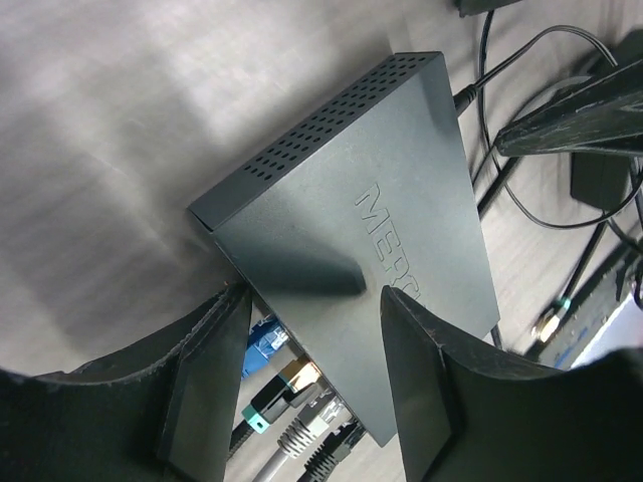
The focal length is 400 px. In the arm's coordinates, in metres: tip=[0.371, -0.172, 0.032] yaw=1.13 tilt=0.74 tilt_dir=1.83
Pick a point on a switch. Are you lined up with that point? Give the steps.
Switch: at (372, 231)
Going straight down, the gripper lands at: (313, 291)
Gap right in the picture ≈ 0.020 m
Gap up in the picture ≈ 0.023 m
Picture right, in the arm's axes = (cos(yaw), sin(yaw)) = (cos(1.13), sin(1.13)) = (0.427, 0.904)
Picture up, in the arm's axes = (-sin(yaw), cos(yaw)) = (-0.904, 0.427)
Move = gap right · picture right + gap up · picture up = 0.020 · (0.427, 0.904) + 0.023 · (-0.904, 0.427) = (-0.012, 0.028) m
New position = tip + move = (0.371, -0.172) + (-0.012, 0.028) = (0.359, -0.144) m
Distance to move = √((-0.012)² + 0.028²) = 0.030 m
Lined up (within 0.02 m)? 0.030 ≥ 0.02, so no
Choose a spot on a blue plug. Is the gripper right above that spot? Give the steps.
Blue plug: at (263, 339)
Going straight down, the gripper lands at: (313, 291)
Gap right in the picture ≈ -0.022 m
Gap up in the picture ≈ -0.012 m
Picture right, in the arm's axes = (cos(yaw), sin(yaw)) = (cos(1.13), sin(1.13)) = (0.427, 0.904)
Picture up, in the arm's axes = (-sin(yaw), cos(yaw)) = (-0.904, 0.427)
Move = gap right · picture right + gap up · picture up = -0.022 · (0.427, 0.904) + (-0.012) · (-0.904, 0.427) = (0.001, -0.025) m
New position = tip + move = (0.371, -0.172) + (0.001, -0.025) = (0.372, -0.197) m
Distance to move = √(0.001² + (-0.025)²) = 0.025 m
Lined up (within 0.02 m)? 0.025 ≥ 0.02, so no
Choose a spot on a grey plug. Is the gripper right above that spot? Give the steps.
Grey plug: at (306, 427)
Going straight down, the gripper lands at: (313, 291)
Gap right in the picture ≈ -0.006 m
Gap up in the picture ≈ -0.064 m
Picture right, in the arm's axes = (cos(yaw), sin(yaw)) = (cos(1.13), sin(1.13)) = (0.427, 0.904)
Picture up, in the arm's axes = (-sin(yaw), cos(yaw)) = (-0.904, 0.427)
Move = gap right · picture right + gap up · picture up = -0.006 · (0.427, 0.904) + (-0.064) · (-0.904, 0.427) = (0.055, -0.033) m
New position = tip + move = (0.371, -0.172) + (0.055, -0.033) = (0.426, -0.205) m
Distance to move = √(0.055² + (-0.033)²) = 0.064 m
Lined up (within 0.02 m)? 0.064 ≥ 0.02, so no
